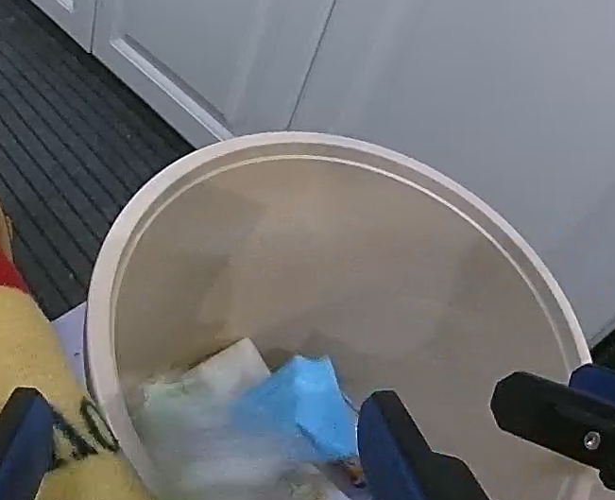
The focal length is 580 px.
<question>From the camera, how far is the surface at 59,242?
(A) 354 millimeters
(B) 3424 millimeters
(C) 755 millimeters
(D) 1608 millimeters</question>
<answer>C</answer>
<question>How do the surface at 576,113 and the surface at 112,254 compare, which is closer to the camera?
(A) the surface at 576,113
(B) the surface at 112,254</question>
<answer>B</answer>
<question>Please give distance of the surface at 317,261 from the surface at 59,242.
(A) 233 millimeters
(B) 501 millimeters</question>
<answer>B</answer>
